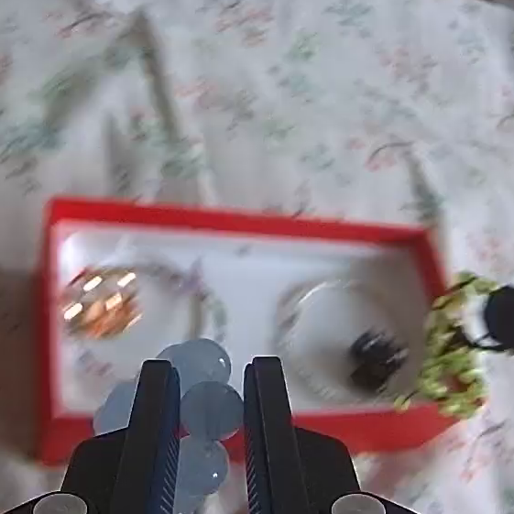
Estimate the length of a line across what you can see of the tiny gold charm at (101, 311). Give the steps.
Physical size ≈ 2.8 cm
Endpoints: (101, 267), (101, 338)
Size in the image = 338 - 267 = 71 px
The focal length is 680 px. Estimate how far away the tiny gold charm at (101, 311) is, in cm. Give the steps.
Distance = focal length * physical size / size in the image = 680 * 2.8 / 71 = 26.8 cm
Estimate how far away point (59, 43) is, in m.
0.41
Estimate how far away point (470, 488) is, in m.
0.30
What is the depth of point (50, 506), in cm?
7.6
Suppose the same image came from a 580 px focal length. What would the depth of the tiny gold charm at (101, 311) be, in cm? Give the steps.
Distance = focal length * physical size / size in the image = 580 * 2.8 / 71 = 22.9 cm
